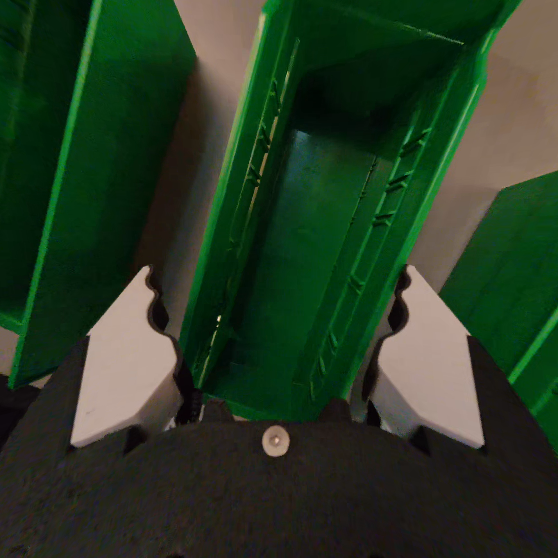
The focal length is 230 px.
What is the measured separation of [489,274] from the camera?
169 millimetres

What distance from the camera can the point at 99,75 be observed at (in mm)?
122

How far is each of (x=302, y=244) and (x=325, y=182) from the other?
5.6 centimetres

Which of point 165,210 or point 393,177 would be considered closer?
point 393,177

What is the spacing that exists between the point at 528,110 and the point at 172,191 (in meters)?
0.311

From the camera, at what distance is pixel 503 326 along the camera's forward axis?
0.457 ft

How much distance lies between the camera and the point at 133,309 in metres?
0.089

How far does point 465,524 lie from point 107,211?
225mm

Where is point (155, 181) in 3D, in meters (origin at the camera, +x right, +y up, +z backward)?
(-0.115, 0.091, -0.219)

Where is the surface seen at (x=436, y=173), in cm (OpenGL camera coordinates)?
(7.5, 5.0, -11.1)

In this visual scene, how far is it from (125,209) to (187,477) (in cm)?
20.6

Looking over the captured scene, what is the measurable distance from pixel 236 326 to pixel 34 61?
25.2 centimetres

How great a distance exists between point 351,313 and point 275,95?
0.458 ft

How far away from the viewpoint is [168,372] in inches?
2.63

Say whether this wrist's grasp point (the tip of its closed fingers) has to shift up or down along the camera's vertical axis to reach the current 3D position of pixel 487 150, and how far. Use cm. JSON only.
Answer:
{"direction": "up", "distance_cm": 9.4}

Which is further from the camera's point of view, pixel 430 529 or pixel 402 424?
pixel 402 424

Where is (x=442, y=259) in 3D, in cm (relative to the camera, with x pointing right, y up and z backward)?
(15.3, 1.8, -21.8)

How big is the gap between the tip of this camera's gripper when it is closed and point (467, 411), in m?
0.115

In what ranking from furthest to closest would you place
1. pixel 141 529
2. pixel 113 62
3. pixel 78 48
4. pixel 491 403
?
1. pixel 78 48
2. pixel 113 62
3. pixel 491 403
4. pixel 141 529

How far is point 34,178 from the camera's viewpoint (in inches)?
7.80

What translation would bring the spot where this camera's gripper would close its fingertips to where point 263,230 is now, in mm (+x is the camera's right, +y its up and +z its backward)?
(-15, 29, -62)

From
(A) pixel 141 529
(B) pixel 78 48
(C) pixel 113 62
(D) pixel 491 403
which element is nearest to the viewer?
(A) pixel 141 529

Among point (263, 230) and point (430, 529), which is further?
point (263, 230)

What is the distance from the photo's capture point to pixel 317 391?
6.87 inches

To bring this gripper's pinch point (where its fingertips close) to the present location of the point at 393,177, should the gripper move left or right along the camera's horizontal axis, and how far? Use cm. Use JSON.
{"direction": "right", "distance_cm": 7.4}

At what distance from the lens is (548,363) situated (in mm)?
138

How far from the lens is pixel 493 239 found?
0.182 m
